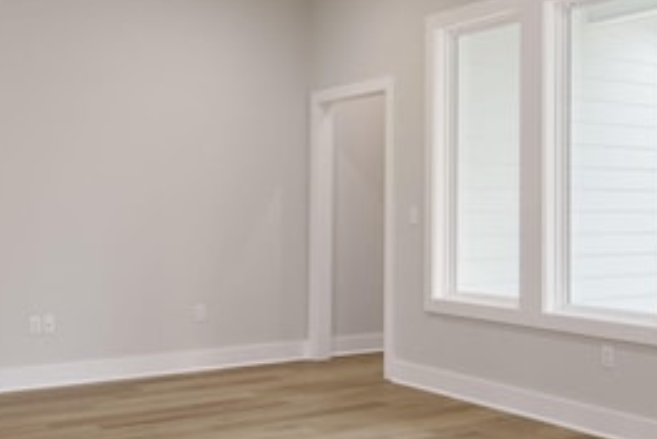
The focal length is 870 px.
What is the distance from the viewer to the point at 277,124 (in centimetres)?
700

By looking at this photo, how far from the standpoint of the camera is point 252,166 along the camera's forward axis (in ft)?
22.6

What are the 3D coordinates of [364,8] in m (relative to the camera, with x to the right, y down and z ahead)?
(0.27, -1.60, 6.51)

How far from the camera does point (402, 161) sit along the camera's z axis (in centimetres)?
614

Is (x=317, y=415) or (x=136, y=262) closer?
(x=317, y=415)

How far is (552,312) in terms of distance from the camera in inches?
196

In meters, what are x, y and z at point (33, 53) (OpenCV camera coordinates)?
(-2.05, -1.15, 5.97)

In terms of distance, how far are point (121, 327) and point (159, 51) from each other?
81.3 inches

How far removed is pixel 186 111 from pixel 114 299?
151cm

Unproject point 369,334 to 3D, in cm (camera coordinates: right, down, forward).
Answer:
(36, 100, 758)

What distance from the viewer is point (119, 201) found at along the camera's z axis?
6298 millimetres

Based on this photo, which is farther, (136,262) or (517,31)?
(136,262)

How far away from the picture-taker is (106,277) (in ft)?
20.5

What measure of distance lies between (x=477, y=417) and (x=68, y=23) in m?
3.85

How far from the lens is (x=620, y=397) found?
15.0 ft

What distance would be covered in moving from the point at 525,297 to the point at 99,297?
301cm

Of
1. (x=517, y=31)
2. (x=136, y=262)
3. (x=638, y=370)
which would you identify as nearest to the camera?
(x=638, y=370)

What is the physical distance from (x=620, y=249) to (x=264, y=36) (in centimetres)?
343

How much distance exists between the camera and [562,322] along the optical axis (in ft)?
16.0

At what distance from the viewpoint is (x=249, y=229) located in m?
6.87

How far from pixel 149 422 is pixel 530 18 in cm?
322

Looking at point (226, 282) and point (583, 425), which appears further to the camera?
point (226, 282)

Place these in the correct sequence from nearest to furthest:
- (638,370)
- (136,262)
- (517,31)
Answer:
(638,370), (517,31), (136,262)
